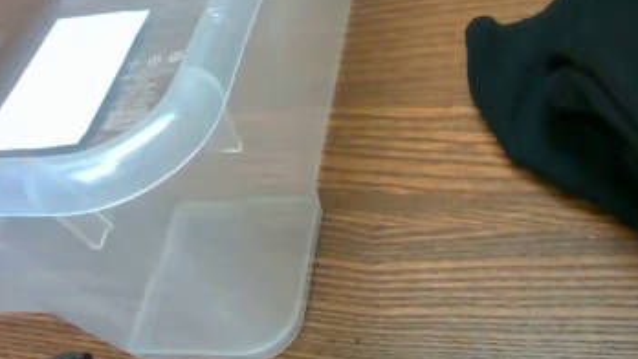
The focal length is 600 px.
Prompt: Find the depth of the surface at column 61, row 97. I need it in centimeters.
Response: 37.3 centimeters

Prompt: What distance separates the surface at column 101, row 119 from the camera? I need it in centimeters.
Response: 35.0 centimeters

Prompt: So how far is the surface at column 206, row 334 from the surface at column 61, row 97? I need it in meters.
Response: 0.212 meters

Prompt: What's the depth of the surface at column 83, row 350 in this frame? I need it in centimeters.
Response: 26.2 centimeters

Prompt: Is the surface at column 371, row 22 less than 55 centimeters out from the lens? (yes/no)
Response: yes

